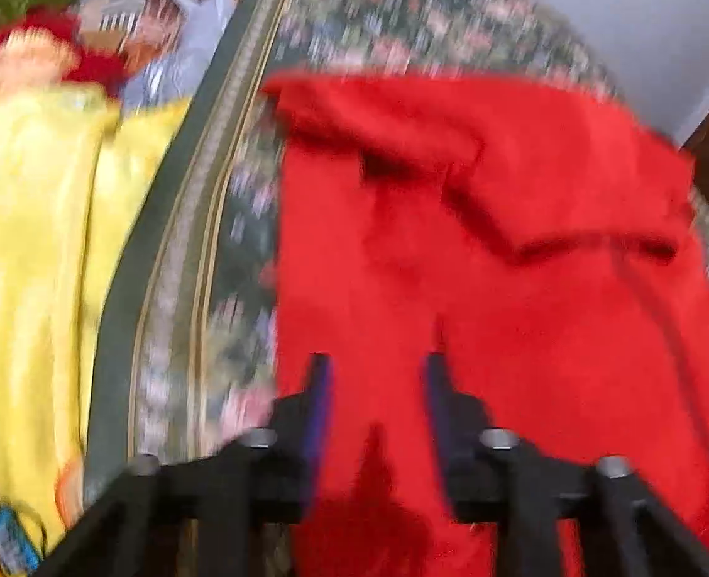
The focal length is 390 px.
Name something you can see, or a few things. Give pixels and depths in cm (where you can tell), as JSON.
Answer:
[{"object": "jacket", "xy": [505, 253], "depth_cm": 25.6}, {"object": "yellow cartoon blanket", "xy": [14, 272]}]

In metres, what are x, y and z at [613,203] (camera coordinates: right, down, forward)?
(0.223, -0.072, 0.274)

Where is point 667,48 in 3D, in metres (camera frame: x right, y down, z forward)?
(1.520, -1.169, 1.143)

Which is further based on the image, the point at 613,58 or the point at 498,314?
the point at 613,58

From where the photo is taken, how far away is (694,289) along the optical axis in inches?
10.42

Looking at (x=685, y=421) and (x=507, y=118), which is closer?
(x=685, y=421)

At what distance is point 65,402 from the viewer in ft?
0.487

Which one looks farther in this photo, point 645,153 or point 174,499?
point 645,153

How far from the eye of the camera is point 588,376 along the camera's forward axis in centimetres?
20.6

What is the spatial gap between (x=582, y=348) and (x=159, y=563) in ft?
0.813

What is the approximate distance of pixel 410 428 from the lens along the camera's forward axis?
20.0cm

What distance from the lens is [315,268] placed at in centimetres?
23.0

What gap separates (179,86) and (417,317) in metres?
0.360

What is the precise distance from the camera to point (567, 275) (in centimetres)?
25.2

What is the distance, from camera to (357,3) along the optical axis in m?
0.426

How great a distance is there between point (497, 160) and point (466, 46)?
1.088 feet

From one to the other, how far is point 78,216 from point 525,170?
318 mm

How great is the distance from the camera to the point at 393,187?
11.28 inches
